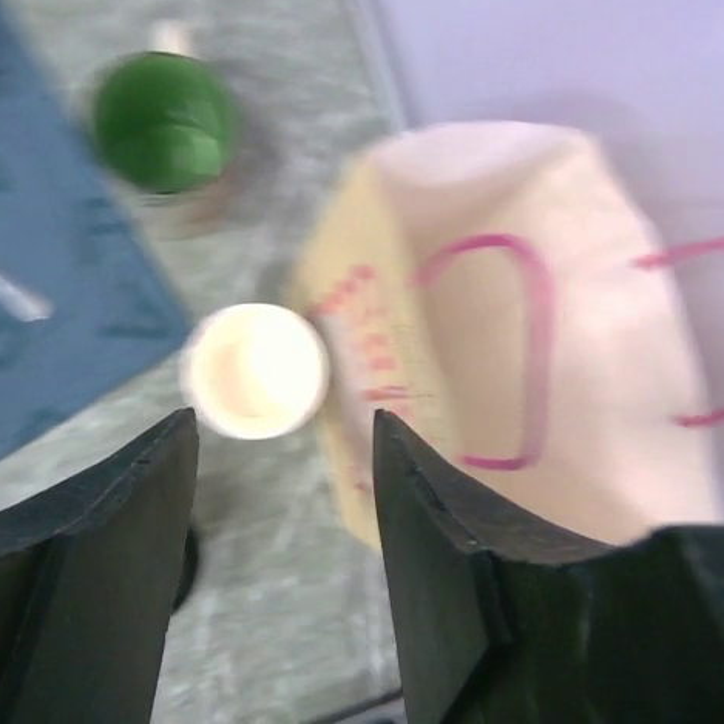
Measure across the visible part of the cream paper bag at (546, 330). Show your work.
True size ≈ 20.6 cm
Edge pixels: (334, 379), (678, 300)
Size in pixels = √((678 - 334)² + (379 - 300)²) = 353 px
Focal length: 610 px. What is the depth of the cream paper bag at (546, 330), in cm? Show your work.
Distance from the camera = focal length × true size / size in pixels = 610 × 20.6 / 353 = 35.6 cm
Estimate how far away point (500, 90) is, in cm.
42.3
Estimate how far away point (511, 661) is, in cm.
5.6
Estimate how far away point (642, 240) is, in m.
0.281
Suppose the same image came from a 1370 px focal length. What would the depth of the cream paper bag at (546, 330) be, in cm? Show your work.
Distance from the camera = focal length × true size / size in pixels = 1370 × 20.6 / 353 = 79.9 cm
